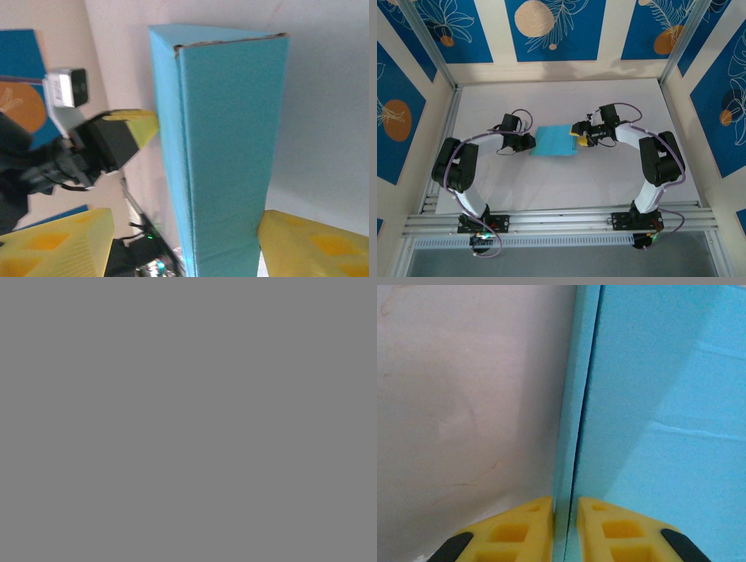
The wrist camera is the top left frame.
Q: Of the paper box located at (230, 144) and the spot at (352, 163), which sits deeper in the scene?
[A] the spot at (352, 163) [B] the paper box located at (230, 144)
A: [A]
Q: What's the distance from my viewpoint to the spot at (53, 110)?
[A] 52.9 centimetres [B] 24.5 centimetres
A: [B]
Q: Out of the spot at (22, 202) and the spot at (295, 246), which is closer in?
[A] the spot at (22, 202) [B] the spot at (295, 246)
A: [B]
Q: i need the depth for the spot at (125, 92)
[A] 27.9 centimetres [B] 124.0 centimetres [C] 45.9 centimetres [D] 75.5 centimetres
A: [C]
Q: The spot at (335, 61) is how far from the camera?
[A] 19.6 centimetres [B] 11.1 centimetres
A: [B]
